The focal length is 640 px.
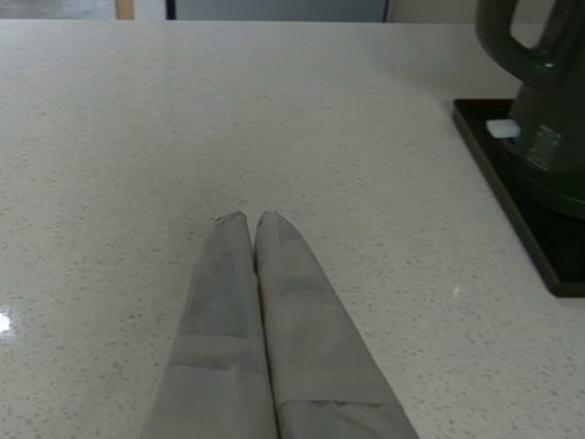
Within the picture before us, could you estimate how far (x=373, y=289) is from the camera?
42.8cm

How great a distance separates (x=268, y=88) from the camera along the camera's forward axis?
0.621m

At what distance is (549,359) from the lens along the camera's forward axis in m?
0.397

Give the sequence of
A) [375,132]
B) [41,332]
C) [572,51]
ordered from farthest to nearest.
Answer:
[375,132], [572,51], [41,332]

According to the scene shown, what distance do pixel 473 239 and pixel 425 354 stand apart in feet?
0.381

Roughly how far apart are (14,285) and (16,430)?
112mm

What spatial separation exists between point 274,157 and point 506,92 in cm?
24.7

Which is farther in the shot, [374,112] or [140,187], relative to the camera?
[374,112]

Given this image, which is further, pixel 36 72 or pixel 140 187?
pixel 36 72

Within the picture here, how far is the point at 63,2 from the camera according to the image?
8.737 ft

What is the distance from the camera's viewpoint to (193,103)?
0.592 meters

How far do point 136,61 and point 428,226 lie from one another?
0.343m

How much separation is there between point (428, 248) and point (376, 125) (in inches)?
6.19

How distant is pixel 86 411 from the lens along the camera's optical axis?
33.4 cm

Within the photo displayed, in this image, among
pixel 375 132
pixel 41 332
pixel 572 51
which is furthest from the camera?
pixel 375 132

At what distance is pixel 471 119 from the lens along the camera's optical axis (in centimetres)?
57.6

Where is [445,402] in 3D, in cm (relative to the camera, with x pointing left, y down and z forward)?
(-8.3, 10.2, 36.6)

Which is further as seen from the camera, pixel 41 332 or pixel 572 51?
pixel 572 51

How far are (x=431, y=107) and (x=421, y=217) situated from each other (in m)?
0.164

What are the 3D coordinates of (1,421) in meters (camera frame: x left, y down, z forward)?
(0.158, 0.110, 0.323)

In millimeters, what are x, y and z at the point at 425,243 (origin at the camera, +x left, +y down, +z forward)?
(-90, 18, 469)

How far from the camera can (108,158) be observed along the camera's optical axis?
20.40 inches

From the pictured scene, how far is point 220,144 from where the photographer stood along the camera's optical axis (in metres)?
0.544
